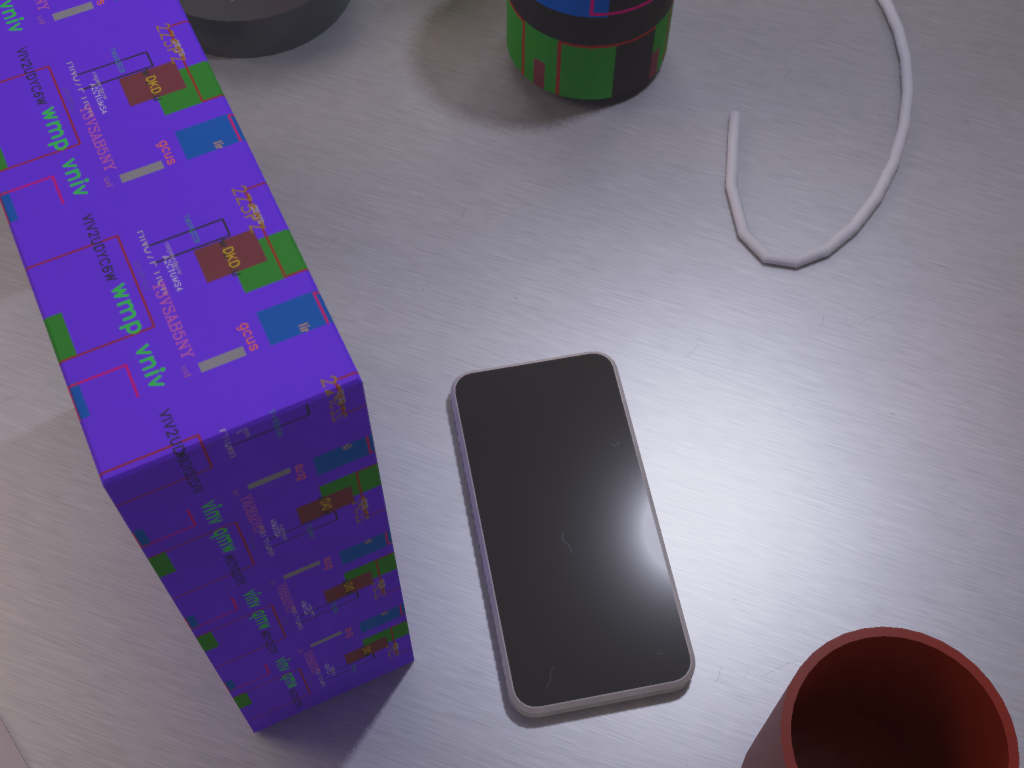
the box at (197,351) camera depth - 312 millimetres.
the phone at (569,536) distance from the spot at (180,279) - 224 millimetres.
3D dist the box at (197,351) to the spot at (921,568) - 309 millimetres.
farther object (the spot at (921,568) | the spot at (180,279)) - The spot at (921,568).
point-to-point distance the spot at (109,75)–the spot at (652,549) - 260 millimetres.
